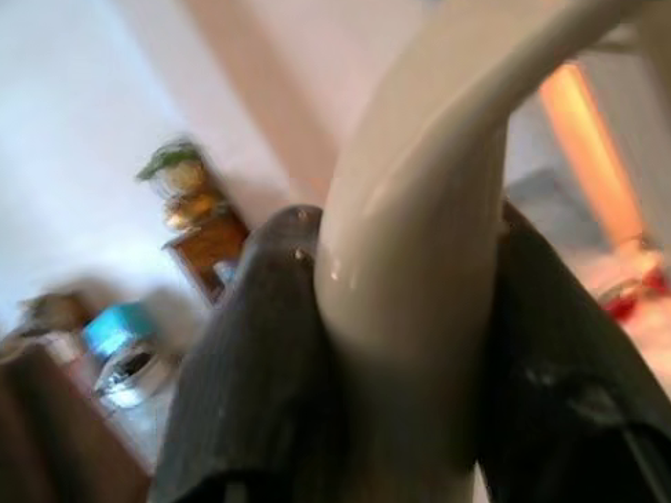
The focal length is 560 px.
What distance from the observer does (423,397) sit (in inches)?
2.57

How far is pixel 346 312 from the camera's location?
0.061 metres

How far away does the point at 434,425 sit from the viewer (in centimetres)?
6.8

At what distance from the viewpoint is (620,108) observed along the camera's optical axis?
0.889 meters

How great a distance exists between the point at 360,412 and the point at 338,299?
0.051 ft

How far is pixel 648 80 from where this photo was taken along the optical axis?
0.709 meters

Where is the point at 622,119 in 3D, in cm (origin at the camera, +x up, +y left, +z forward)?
(22.1, -47.9, 92.1)

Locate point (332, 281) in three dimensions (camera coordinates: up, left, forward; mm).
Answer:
(-3, 0, 61)

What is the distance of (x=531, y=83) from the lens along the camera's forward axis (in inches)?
2.87

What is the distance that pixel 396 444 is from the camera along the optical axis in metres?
0.069

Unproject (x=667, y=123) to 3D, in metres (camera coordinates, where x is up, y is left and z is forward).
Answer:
(0.168, -0.434, 0.721)

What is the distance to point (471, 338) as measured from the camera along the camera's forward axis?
63 millimetres

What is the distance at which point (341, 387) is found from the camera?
65 millimetres
